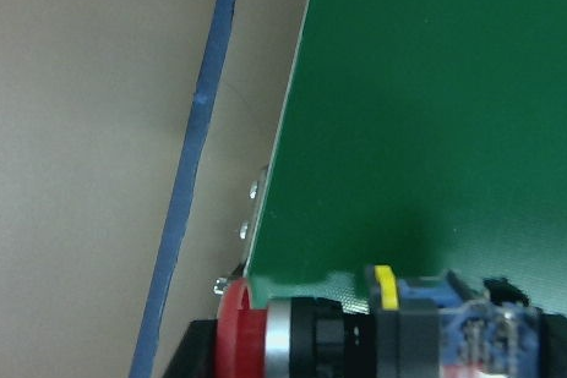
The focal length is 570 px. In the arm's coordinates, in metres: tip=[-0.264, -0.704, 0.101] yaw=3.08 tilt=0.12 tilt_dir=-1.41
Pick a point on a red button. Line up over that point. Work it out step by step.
Red button: at (338, 344)
Spot straight below the gripper: (373, 336)
Gap right in the picture ≈ -0.009 m
Gap up in the picture ≈ 0.006 m
Picture right, in the arm's axes = (cos(yaw), sin(yaw)) = (cos(3.08), sin(3.08)) = (-0.998, 0.062)
Picture up, in the arm's axes = (-sin(yaw), cos(yaw)) = (-0.062, -0.998)
Move = gap right × picture right + gap up × picture up = -0.009 × (-0.998, 0.062) + 0.006 × (-0.062, -0.998) = (0.009, -0.007) m
Goal = tip + move = (-0.264, -0.704) + (0.009, -0.007) = (-0.255, -0.711) m
Length of the move = √(0.009² + (-0.007)²) = 0.011 m
Already lined up (within 0.02 m)? 0.011 < 0.02, so yes
